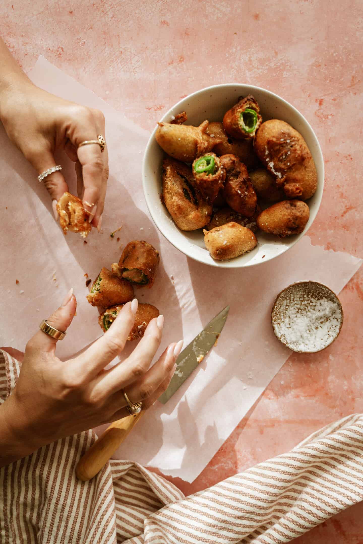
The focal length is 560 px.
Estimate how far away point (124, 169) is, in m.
0.516
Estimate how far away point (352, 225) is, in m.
0.519
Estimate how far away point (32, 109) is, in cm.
46.3
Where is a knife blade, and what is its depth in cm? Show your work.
Pixel: (194, 353)
Endpoints: (160, 401), (228, 307)
Apparent span = sqrt((228 - 160)**2 + (401 - 307)**2) = 116 px
Physical span ~ 10.8 cm
Depth = focal length * physical span / apparent span = 560 * 10.8 / 116 = 52.1 cm
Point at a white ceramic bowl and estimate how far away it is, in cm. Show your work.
Pixel: (216, 111)
Endpoints: (200, 261), (250, 85)
Apparent span = sqrt((250 - 200)**2 + (261 - 85)**2) = 183 px
Physical span ~ 15.3 cm
Depth = focal length * physical span / apparent span = 560 * 15.3 / 183 = 46.8 cm
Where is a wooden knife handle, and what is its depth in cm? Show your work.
Pixel: (105, 446)
Endpoints: (78, 477), (141, 410)
Apparent span = sqrt((141 - 78)**2 + (477 - 410)**2) = 92 px
Physical span ~ 8.2 cm
Depth = focal length * physical span / apparent span = 560 * 8.2 / 92 = 49.9 cm
